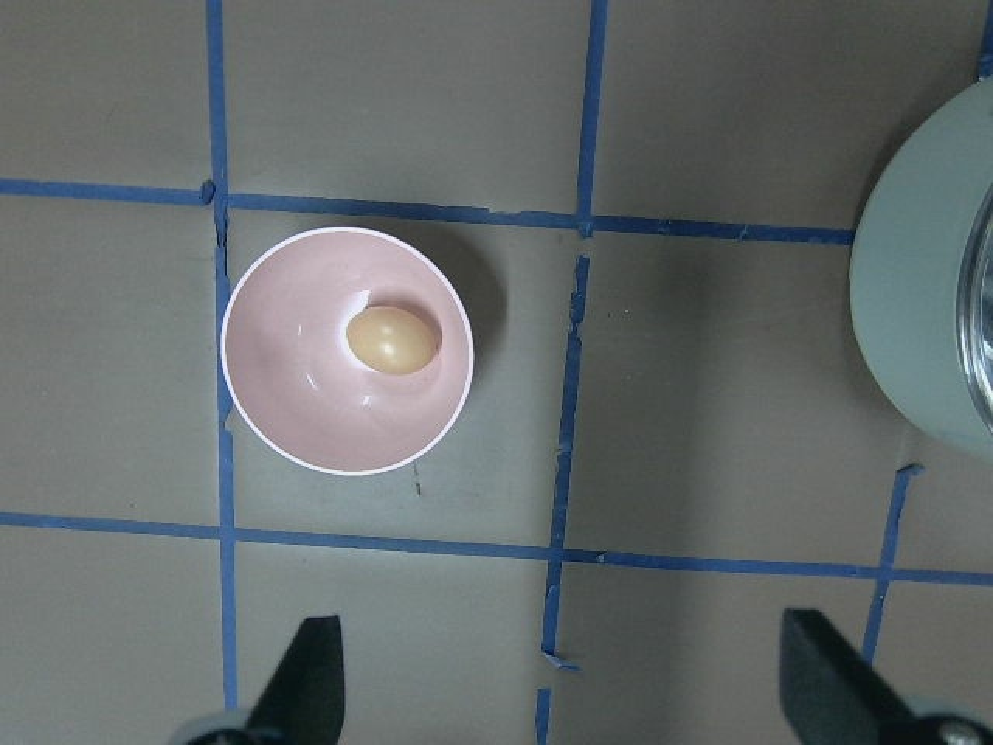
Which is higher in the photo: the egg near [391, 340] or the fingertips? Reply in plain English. In the photo, the egg near [391, 340] appears higher than the fingertips.
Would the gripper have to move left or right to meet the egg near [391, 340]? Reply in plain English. In this image, the egg near [391, 340] sits on the gripper's left.
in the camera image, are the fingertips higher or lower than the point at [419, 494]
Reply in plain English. In the camera image, the fingertips appear lower than the point at [419, 494].
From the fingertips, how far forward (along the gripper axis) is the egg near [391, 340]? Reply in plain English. Moving straight along its axis, the tool tip reaches the level of the egg near [391, 340] after 298 mm.
